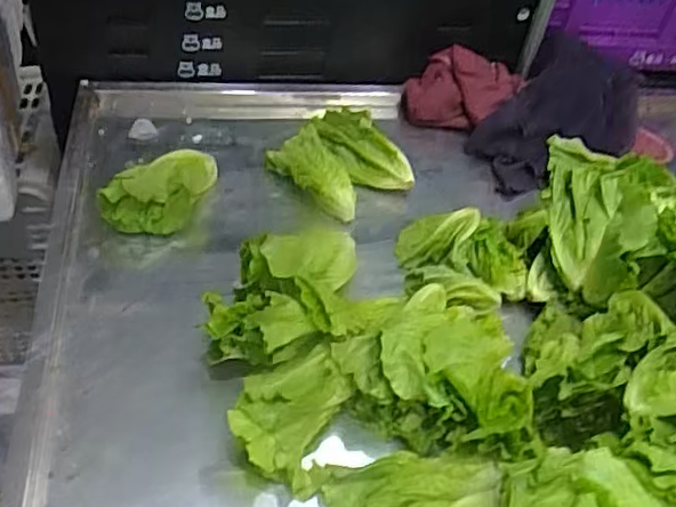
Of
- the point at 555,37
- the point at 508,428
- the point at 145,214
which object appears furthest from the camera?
the point at 555,37

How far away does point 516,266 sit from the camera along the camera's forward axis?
70.5 centimetres

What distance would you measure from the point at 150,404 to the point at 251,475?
0.353ft

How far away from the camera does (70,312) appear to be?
2.155 feet

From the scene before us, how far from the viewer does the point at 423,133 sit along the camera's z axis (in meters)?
0.881

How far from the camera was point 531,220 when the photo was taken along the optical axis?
69.3 cm

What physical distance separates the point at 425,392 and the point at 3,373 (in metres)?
0.937

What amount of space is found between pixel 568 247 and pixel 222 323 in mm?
334

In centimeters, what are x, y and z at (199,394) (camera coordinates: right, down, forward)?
(-11.9, 12.1, 60.9)

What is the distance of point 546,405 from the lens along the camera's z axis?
1.793 ft

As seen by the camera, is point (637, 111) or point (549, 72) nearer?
point (549, 72)

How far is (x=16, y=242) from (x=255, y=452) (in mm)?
750

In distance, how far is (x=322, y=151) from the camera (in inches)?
31.60

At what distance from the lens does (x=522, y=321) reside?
72.1 centimetres

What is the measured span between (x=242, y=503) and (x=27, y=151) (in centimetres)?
72.6

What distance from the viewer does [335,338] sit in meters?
0.592

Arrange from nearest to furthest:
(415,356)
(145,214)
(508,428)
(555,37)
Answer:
1. (508,428)
2. (415,356)
3. (145,214)
4. (555,37)

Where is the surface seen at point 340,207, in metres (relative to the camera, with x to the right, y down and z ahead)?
(0.003, -0.048, 0.744)

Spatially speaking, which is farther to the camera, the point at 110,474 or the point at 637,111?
the point at 637,111

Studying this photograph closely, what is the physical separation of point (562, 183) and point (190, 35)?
45.1cm

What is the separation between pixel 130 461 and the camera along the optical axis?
22.00 inches

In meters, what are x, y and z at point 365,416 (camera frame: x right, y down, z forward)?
(0.023, 0.136, 0.596)
